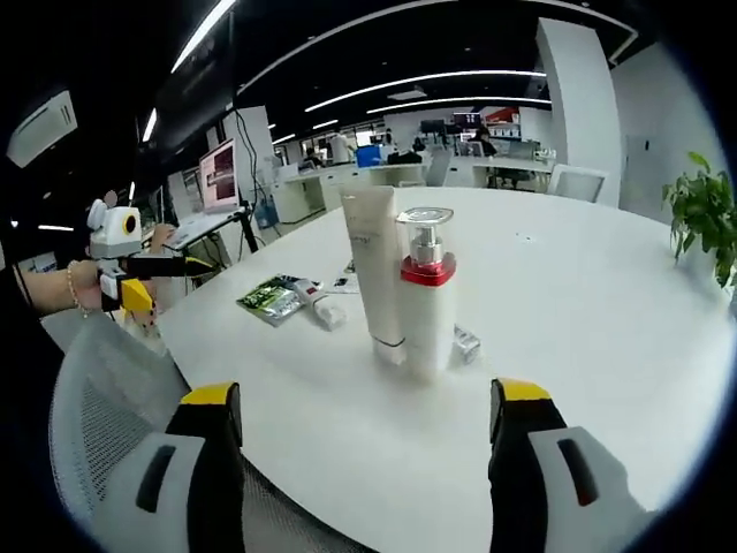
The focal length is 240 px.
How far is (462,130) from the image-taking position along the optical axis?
4.213 metres

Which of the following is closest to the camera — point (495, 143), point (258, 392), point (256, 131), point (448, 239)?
point (258, 392)

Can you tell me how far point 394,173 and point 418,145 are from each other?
3073 millimetres

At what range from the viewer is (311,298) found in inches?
14.10

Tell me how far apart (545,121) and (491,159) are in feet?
13.321

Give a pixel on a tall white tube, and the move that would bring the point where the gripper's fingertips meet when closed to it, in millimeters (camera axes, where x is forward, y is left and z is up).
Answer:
[370,271], offset (87, 7, 61)

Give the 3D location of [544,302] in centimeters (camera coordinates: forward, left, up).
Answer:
(28.9, -26.6, -3.6)

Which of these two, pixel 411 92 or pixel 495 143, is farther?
pixel 411 92

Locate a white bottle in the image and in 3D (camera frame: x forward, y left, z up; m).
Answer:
(324, 309), at (0.338, 0.057, -0.044)

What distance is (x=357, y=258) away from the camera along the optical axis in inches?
8.72

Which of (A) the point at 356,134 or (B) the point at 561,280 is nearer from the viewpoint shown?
(B) the point at 561,280

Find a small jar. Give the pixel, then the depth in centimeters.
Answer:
(465, 345), 23.0 centimeters

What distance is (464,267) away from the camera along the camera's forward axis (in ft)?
1.362

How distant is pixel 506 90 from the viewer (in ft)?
12.824

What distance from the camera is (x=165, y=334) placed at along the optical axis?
1.249ft

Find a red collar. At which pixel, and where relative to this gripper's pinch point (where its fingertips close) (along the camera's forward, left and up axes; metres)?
[428,273], offset (0.044, -0.035, 0.058)

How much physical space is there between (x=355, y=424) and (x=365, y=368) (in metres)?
0.073

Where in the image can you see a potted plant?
(706, 213)

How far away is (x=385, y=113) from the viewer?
5012 mm

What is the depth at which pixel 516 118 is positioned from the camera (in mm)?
4281

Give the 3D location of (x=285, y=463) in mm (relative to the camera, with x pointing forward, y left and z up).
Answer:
(168, 74, -172)

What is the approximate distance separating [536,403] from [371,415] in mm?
179
